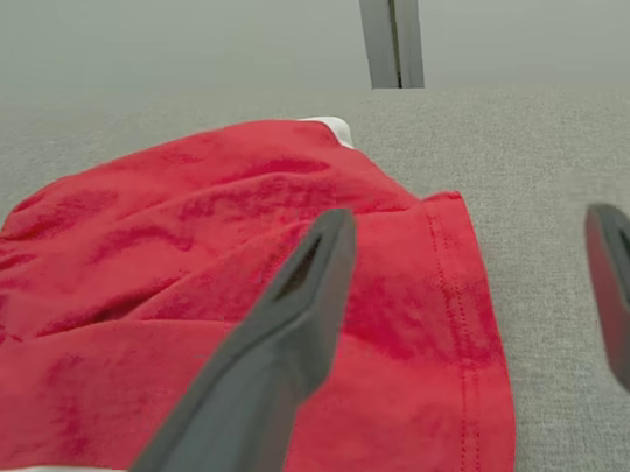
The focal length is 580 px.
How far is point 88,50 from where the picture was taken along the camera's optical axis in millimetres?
910

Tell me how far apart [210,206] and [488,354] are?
0.448 feet

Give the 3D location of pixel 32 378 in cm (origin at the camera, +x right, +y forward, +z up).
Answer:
(-9.4, 22.6, -4.8)

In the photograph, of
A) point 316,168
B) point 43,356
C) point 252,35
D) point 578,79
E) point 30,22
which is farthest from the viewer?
point 30,22

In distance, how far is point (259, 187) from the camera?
0.275 metres

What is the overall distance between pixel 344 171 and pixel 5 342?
147 millimetres

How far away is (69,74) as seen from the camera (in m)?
0.944

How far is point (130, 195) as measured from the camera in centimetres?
30.0

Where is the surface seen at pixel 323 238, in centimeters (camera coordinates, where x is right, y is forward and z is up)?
(0.2, 10.0, 0.0)

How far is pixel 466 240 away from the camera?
0.237m

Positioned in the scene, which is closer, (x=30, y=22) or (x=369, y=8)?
(x=369, y=8)

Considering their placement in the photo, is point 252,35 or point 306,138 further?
point 252,35

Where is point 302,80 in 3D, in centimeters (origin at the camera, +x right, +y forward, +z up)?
(-1.7, 83.2, 22.0)

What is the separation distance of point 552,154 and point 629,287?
28.7 cm

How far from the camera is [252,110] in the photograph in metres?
0.469

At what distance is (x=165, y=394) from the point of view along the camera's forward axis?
223 mm

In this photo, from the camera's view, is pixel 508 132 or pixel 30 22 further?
pixel 30 22

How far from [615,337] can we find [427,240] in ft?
0.527

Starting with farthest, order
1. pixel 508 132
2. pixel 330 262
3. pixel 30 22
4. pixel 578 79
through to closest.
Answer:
pixel 30 22, pixel 578 79, pixel 508 132, pixel 330 262

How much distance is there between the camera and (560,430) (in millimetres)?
202

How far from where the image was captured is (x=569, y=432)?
201 mm

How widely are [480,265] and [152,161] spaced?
178mm

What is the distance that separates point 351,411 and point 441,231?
0.082 metres
